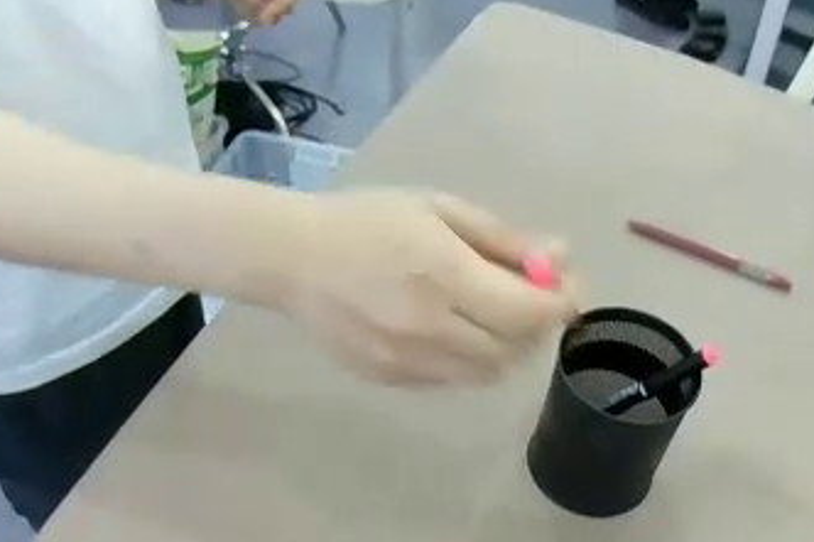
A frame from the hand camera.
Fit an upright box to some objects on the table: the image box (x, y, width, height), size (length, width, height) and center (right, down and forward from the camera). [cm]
1. black mesh pen holder: [527, 309, 174, 208]; [9.2, 8.3, 9.7]; [12.1, 8.6, 51.5] cm

